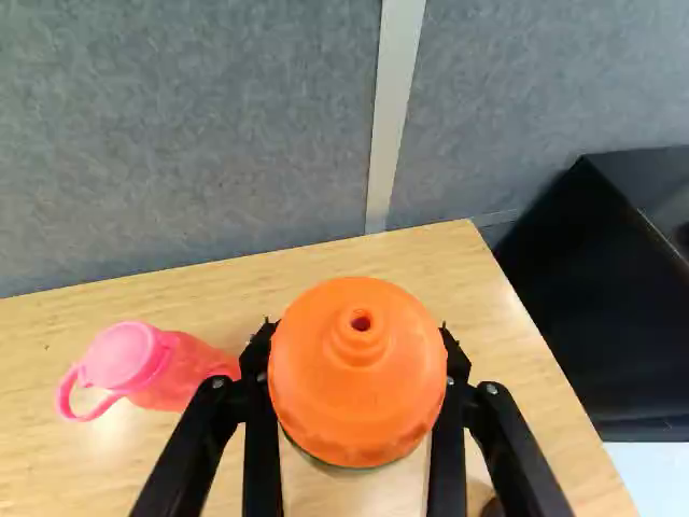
- Depth estimate for the point at (x=419, y=262), please. Reply in plain English.
- I'd estimate 42.9 centimeters.
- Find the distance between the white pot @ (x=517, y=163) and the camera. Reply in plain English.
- I can't spot any white pot.
- At which pixel can you see a grey partition, and how far away, in centimetres?
- (x=195, y=129), 27.3 centimeters
